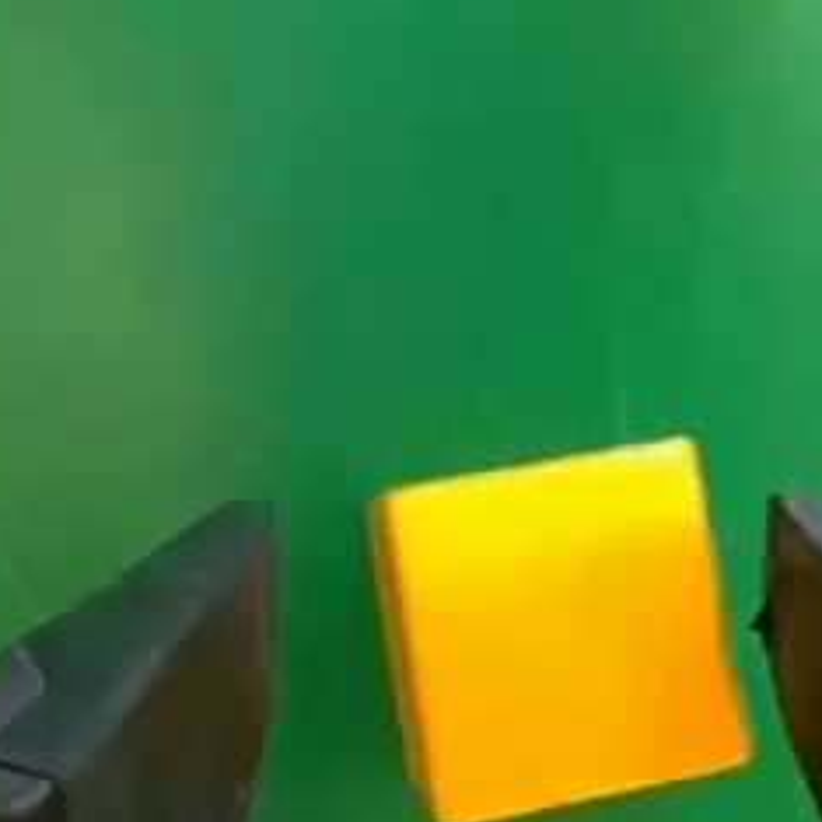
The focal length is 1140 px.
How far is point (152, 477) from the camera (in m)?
0.126
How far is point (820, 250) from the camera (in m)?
0.139
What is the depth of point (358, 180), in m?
0.135
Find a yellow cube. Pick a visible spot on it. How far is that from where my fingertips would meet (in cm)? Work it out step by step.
Where the fingertips would meet: at (536, 540), depth ≈ 10.9 cm
Yellow cube: at (561, 631), depth ≈ 10.7 cm
Forward = object depth - fingertip depth = 10.7 - 10.9 = -0.2 cm
Right of the fingertips ≈ 0.2 cm
Down from the fingertips ≈ 0.8 cm
Total distance = √(forward² + right² + down²) = √((-0.2)² + 0.2² + 0.8²) = 0.8 cm
